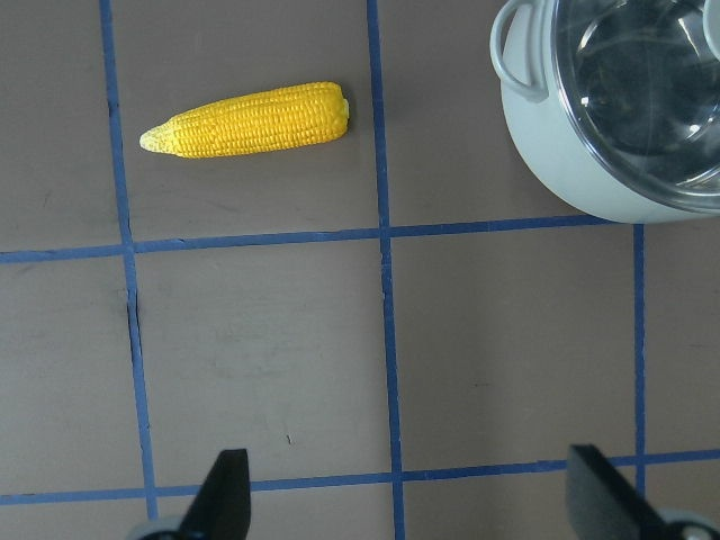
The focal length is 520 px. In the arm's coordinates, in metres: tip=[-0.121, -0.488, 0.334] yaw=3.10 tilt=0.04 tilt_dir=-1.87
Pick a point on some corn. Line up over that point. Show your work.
Corn: pixel (300, 115)
Spot straight below the gripper: (373, 307)
Error right in the picture ~ -0.061 m
Error up in the picture ~ 0.169 m
Picture right, in the arm's axes = (cos(yaw), sin(yaw)) = (cos(3.10), sin(3.10)) = (-0.999, 0.042)
Picture up, in the arm's axes = (-sin(yaw), cos(yaw)) = (-0.042, -0.999)
Move = error right * picture right + error up * picture up = -0.061 * (-0.999, 0.042) + 0.169 * (-0.042, -0.999) = (0.054, -0.171) m
New position = tip + move = (-0.121, -0.488) + (0.054, -0.171) = (-0.067, -0.659) m
Length of the move = sqrt(0.054**2 + (-0.171)**2) = 0.179 m
Lined up before the move (within 0.02 m)? 0.179 >= 0.02, so no
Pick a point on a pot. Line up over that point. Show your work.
Pot: pixel (611, 81)
Spot straight below the gripper: (373, 307)
Error right in the picture ~ 0.198 m
Error up in the picture ~ 0.195 m
Picture right, in the arm's axes = (cos(yaw), sin(yaw)) = (cos(3.10), sin(3.10)) = (-0.999, 0.042)
Picture up, in the arm's axes = (-sin(yaw), cos(yaw)) = (-0.042, -0.999)
Move = error right * picture right + error up * picture up = 0.198 * (-0.999, 0.042) + 0.195 * (-0.042, -0.999) = (-0.206, -0.186) m
New position = tip + move = (-0.121, -0.488) + (-0.206, -0.186) = (-0.327, -0.674) m
Length of the move = sqrt((-0.206)**2 + (-0.186)**2) = 0.278 m
Lined up before the move (within 0.02 m)? 0.278 >= 0.02, so no
